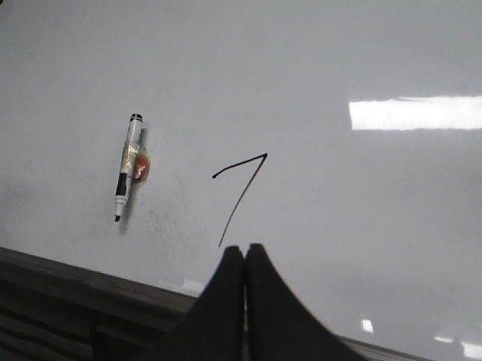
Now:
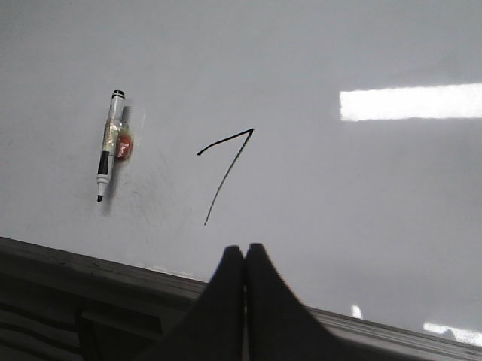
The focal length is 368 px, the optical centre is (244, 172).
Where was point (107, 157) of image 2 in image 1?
[125, 179]
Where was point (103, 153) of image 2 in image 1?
[121, 174]
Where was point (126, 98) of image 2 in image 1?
[143, 122]
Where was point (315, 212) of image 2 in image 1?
[327, 237]
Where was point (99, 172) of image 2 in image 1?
[117, 193]
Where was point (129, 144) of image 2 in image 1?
[146, 165]
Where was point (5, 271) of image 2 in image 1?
[24, 285]
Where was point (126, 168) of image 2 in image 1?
[143, 189]
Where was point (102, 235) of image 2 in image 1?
[119, 254]
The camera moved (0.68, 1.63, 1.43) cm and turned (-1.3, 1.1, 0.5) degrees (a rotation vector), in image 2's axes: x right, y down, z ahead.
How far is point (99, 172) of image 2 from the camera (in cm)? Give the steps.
Match in image 1: (117, 193)
Lens distortion: small
Without the rotation = (117, 193) rotated by (1.3, -1.1, -0.5) degrees = (109, 186)
Shift in y = 186 - 172 = 14 px
Pixels from centre = 186 - 172 = 14 px
Depth = (focal length × move down - pixels from centre × move ahead) / shift = (368 × 1.63 - 14 × 1.43) / 14 = (599.84 - 20.02) / 14 = 579.82 / 14 = 41.4 cm
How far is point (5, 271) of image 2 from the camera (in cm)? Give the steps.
Match in image 1: (24, 285)
Lens distortion: small
Without the rotation = (24, 285) rotated by (1.3, -1.1, -0.5) degrees = (17, 279)
Shift in x = 17 - 5 = 12 px
Pixels from centre = 17 - 244 = -227 px
Depth = (focal length × move right - pixels from centre × move ahead) / shift = (368 × 0.68 - (-227) × 1.43) / 12 = (250.24 - (-324.61)) / 12 = 574.85 / 12 = 47.9 cm
